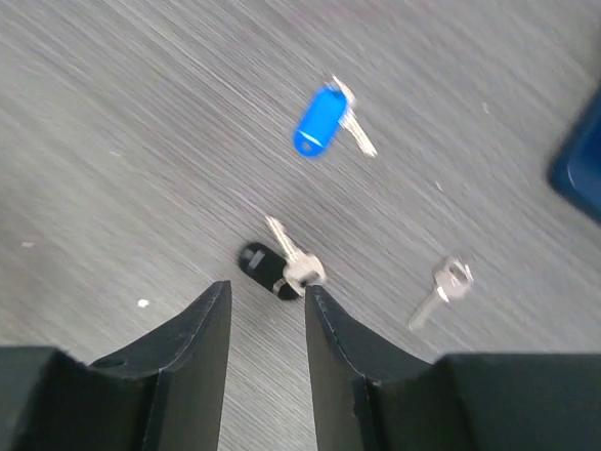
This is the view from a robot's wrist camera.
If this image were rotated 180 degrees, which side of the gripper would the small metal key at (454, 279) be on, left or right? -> Left.
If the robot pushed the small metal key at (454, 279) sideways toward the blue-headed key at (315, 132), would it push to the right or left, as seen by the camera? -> Left.
